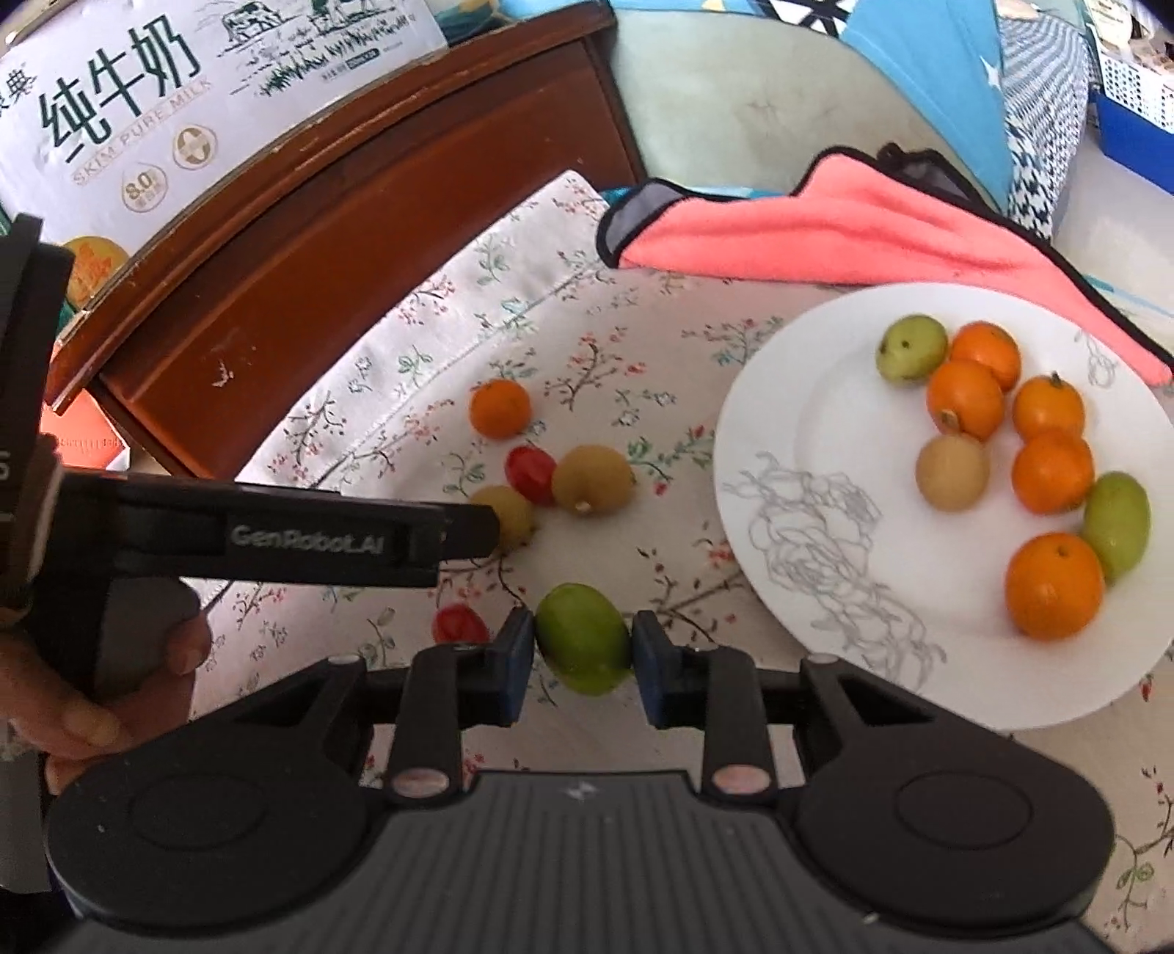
In the real world, how wide is the green fruit?
[A] 3 cm
[B] 6 cm
[A]
Need the farther of the white plate and the green fruit from the camera.
[A] the white plate
[B] the green fruit
[A]
In the actual world, the green fruit at column 584, row 637 is how far from the white plate at column 800, row 412?
[A] 7 cm
[B] 4 cm
[C] 13 cm
[C]
